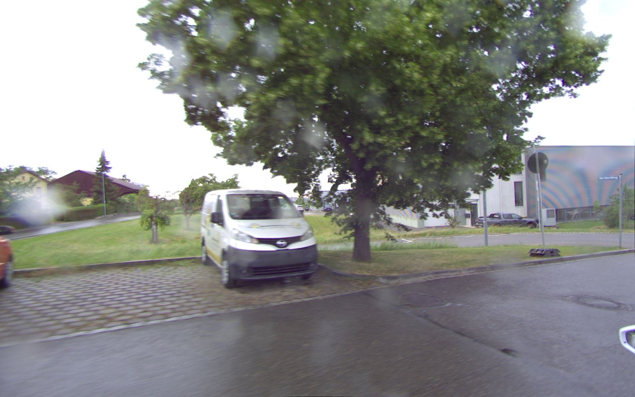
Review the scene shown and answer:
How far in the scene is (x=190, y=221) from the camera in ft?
150

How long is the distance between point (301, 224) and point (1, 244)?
5239mm

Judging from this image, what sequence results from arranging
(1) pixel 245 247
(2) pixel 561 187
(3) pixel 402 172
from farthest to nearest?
(2) pixel 561 187 > (3) pixel 402 172 > (1) pixel 245 247

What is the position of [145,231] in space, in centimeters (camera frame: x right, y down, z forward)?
(-1889, 320, 3530)

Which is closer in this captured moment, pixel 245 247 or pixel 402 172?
pixel 245 247

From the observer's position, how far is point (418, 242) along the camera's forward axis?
490 inches

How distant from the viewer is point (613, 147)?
39380mm

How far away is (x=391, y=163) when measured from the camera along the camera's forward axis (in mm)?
6049

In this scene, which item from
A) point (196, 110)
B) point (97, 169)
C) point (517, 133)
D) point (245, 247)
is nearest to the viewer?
point (245, 247)

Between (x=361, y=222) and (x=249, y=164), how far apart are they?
10.5 ft

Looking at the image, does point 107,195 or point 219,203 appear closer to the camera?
point 219,203

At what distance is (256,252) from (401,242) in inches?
314

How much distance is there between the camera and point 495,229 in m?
23.5

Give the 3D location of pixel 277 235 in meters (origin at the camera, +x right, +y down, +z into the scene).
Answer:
(-0.75, 0.57, 5.67)

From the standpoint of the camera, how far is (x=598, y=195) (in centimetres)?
3838

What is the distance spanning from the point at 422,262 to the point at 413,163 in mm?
2778

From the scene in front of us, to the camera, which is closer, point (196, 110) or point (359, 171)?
point (196, 110)

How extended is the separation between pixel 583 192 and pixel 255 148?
1752 inches

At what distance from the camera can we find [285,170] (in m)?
5.68

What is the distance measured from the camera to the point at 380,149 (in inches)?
209

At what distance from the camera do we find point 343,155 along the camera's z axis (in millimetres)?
7909

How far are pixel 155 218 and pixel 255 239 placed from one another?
2833 cm

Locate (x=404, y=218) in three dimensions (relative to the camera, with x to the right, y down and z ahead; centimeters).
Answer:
(1117, 225, 4311)
